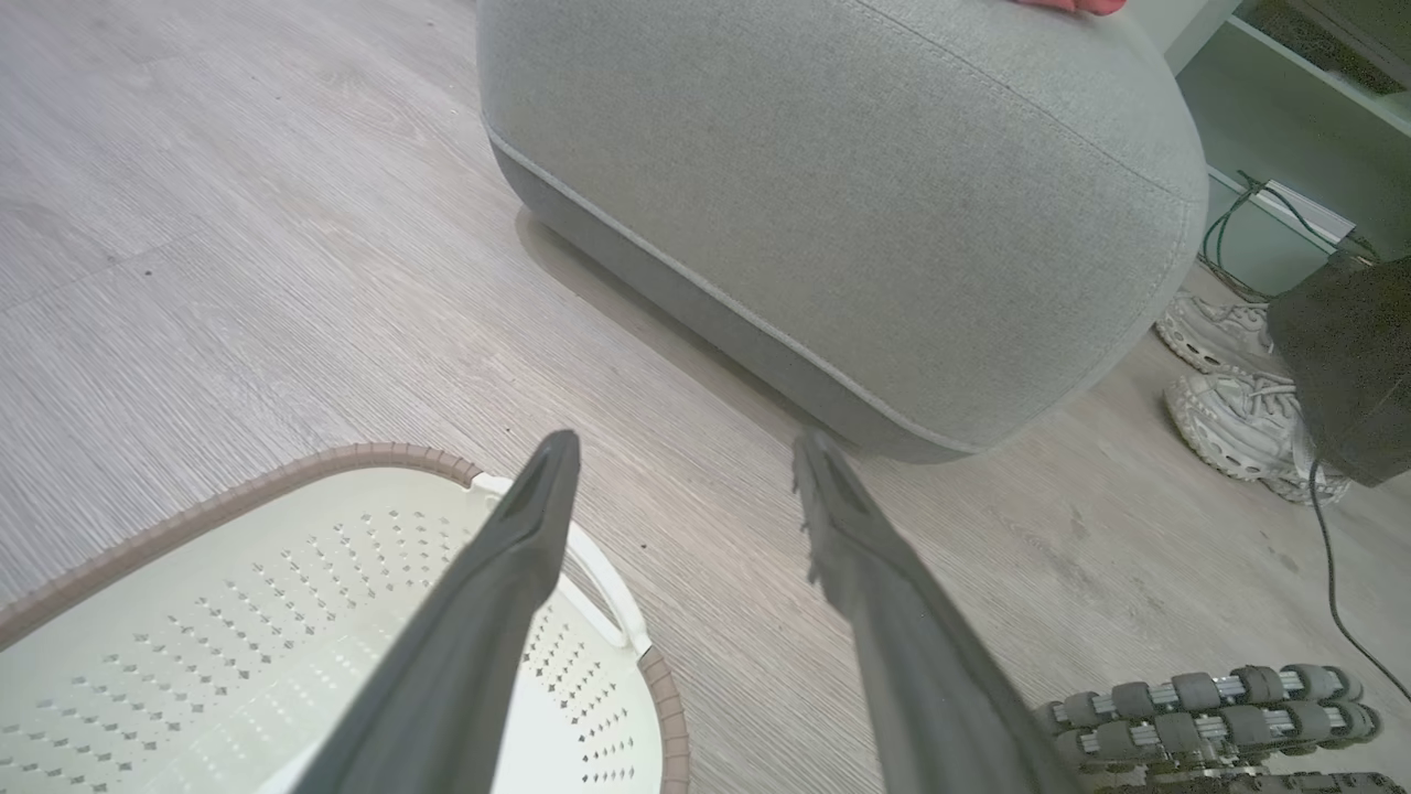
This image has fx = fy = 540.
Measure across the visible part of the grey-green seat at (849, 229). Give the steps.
Real size ≈ 51.5 cm
Edges: (556, 229), (1202, 229)
Apparent size = 1202 − 556 = 646 px
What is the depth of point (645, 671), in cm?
24.0
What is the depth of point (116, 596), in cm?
20.7
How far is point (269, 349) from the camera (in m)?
0.445
